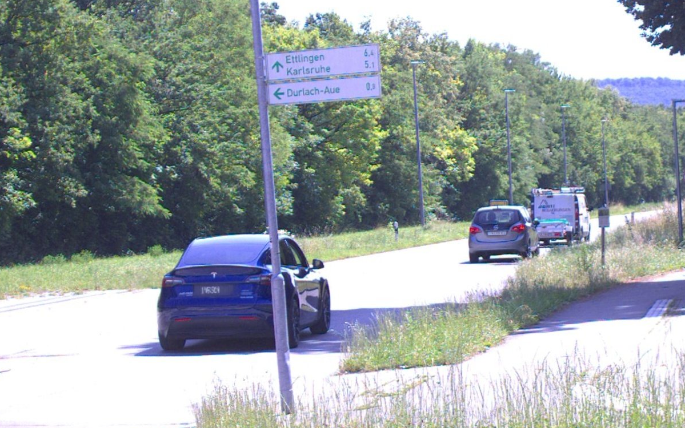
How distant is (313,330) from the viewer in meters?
30.1

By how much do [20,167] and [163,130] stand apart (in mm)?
9974

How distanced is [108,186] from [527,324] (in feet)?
180

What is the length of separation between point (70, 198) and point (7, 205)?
336 inches

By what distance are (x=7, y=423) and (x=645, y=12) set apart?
23.0 m

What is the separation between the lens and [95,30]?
248 ft

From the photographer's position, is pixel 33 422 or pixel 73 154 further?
pixel 73 154

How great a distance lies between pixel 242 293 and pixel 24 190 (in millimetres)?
45644

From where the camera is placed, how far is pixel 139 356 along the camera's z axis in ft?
85.7

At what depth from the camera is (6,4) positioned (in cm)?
7322

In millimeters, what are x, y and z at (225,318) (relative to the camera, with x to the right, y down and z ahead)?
(-1570, 1390, 26317)

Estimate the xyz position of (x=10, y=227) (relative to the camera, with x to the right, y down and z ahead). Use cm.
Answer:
(-1201, 50, 7137)

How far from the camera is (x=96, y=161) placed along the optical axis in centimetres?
7858

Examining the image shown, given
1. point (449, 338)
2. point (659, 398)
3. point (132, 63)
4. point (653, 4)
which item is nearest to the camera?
point (659, 398)

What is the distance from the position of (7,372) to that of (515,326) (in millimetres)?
6390

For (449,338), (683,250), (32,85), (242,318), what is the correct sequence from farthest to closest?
(32,85) → (683,250) → (242,318) → (449,338)

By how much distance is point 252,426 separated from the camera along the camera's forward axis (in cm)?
1165

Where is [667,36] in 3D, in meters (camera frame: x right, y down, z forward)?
(6.33, -3.45, 38.05)

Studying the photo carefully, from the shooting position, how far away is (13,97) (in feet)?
234

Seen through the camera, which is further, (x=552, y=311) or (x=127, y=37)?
(x=127, y=37)

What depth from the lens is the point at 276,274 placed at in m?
26.5

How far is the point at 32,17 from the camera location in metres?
73.8

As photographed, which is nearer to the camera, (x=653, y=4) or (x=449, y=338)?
(x=449, y=338)
